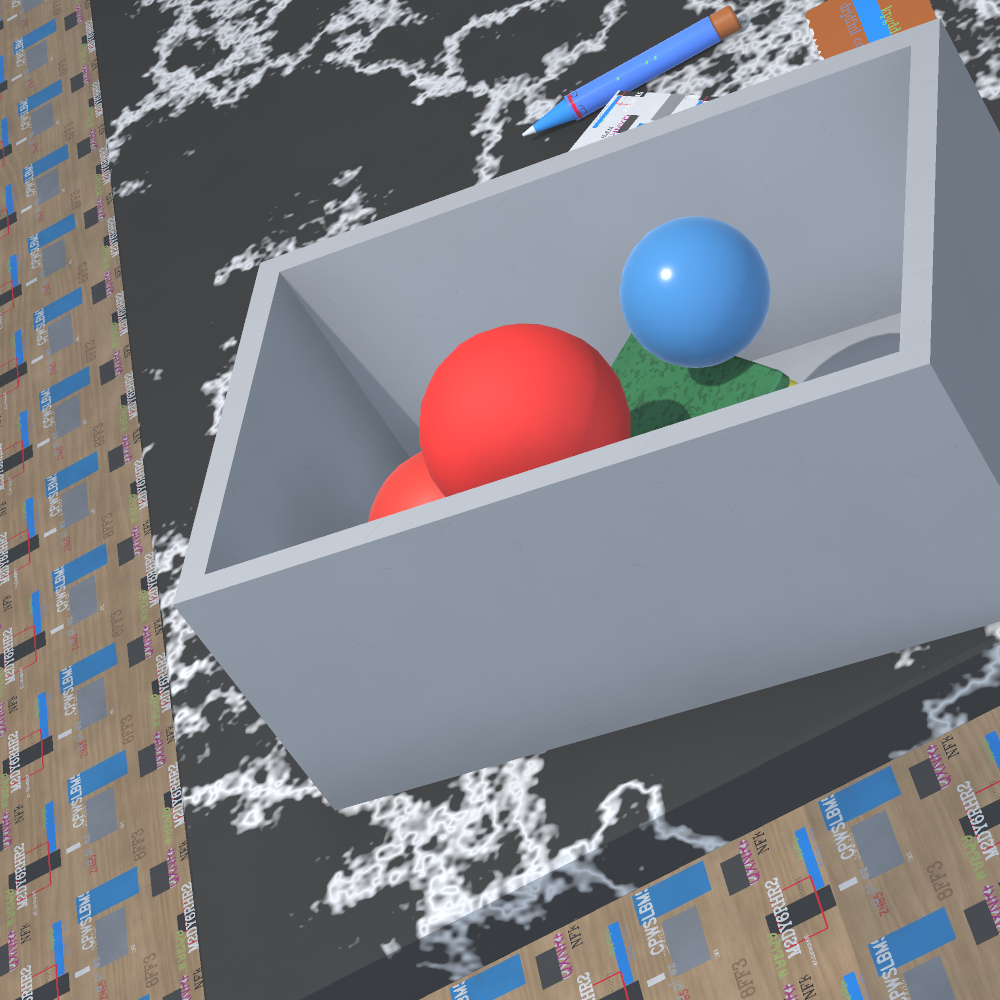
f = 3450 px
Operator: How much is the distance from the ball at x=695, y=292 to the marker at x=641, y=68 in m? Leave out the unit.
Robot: 0.35
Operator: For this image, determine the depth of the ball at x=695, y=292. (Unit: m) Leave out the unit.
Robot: 1.27
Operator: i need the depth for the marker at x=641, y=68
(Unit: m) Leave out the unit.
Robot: 1.59
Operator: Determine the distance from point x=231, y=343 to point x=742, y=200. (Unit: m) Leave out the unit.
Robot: 0.35
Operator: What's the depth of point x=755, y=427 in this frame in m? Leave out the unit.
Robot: 1.17
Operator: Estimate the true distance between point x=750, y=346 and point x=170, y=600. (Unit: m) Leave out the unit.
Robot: 0.28
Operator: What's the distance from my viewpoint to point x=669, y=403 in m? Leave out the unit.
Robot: 1.32
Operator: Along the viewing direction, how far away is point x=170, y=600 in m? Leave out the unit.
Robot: 1.49
